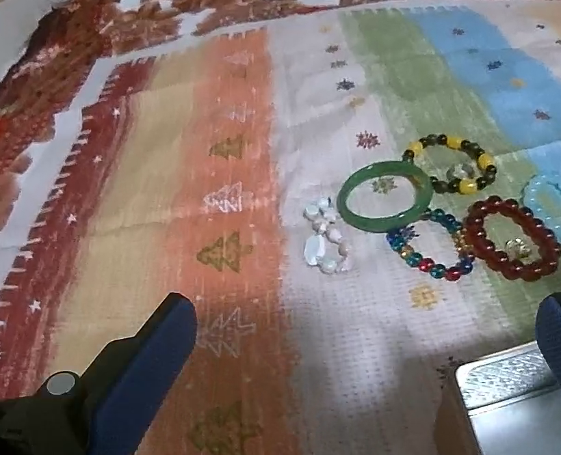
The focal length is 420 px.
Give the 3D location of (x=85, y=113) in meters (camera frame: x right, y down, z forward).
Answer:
(-0.280, -0.149, 0.531)

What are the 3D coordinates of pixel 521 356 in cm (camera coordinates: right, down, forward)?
(10.2, 6.0, 15.7)

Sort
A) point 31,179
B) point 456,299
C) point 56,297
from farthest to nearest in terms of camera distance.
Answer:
1. point 31,179
2. point 56,297
3. point 456,299

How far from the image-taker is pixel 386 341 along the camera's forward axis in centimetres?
24.0

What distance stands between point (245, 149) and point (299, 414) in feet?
0.865

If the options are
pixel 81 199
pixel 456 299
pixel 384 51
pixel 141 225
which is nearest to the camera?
pixel 456 299

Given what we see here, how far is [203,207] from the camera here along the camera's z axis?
35.8 cm

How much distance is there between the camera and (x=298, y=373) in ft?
0.770

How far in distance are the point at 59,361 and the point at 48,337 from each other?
2.8cm

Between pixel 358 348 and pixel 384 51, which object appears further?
pixel 384 51

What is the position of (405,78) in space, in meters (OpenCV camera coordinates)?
(0.142, -0.173, 0.452)

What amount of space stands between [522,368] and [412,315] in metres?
0.089

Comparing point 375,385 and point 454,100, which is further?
point 454,100

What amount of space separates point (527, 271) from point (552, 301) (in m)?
0.184

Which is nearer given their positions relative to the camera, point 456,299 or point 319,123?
point 456,299

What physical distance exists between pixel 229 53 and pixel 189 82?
0.298 feet

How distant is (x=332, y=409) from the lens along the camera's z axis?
0.706 feet

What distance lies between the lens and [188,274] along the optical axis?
30.7 centimetres

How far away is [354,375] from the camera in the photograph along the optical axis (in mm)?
228

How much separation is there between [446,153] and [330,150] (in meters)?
0.107

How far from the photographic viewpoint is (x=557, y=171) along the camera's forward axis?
306 mm

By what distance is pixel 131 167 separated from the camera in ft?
1.388

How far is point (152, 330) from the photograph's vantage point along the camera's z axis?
0.097 metres
